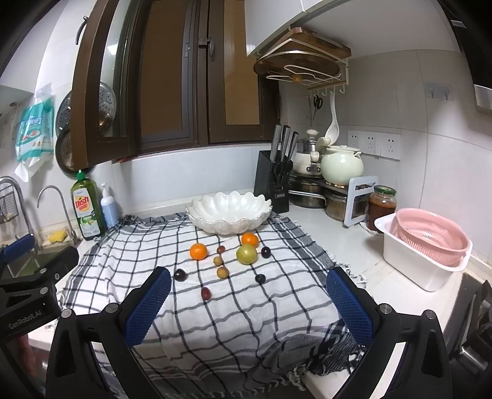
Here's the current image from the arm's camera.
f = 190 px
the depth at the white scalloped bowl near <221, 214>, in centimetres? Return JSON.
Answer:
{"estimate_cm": 70.1}
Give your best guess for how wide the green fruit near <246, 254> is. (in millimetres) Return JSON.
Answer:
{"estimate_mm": 47}
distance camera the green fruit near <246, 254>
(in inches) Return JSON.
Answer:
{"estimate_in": 16.3}
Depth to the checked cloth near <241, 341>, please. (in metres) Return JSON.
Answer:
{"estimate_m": 0.256}
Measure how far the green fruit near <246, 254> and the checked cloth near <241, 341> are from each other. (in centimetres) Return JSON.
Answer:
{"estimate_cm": 19.7}
